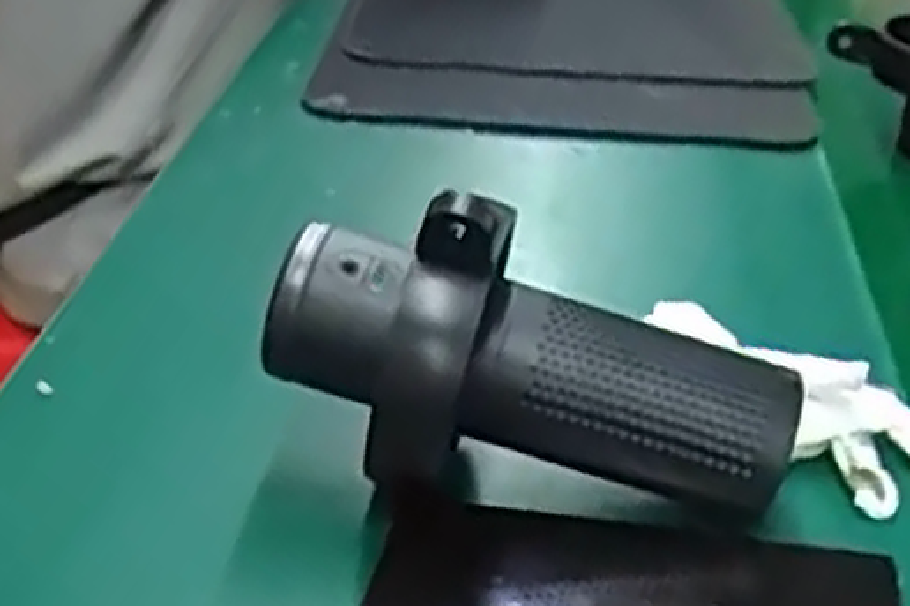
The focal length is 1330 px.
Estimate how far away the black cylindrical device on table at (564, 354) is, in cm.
43.4
